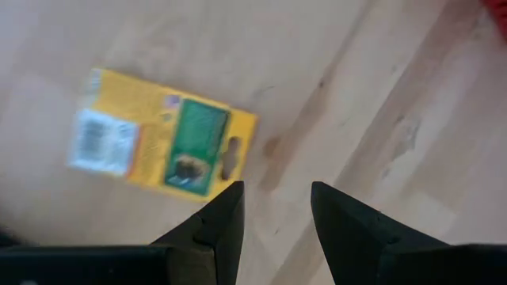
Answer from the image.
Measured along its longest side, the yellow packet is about 5 inches.
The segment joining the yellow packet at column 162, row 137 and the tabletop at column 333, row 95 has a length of 5 inches.
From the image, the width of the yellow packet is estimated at 3 inches.
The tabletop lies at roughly 7 inches from the camera.
